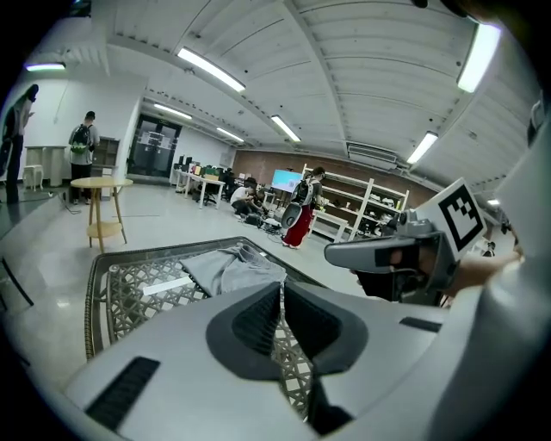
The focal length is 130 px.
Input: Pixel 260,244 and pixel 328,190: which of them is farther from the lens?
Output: pixel 328,190
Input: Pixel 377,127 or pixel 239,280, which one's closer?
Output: pixel 239,280
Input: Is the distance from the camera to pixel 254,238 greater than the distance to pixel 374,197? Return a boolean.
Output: false
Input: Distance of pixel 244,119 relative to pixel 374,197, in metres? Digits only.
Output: 4.47
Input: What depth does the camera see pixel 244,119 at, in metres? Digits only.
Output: 3.49
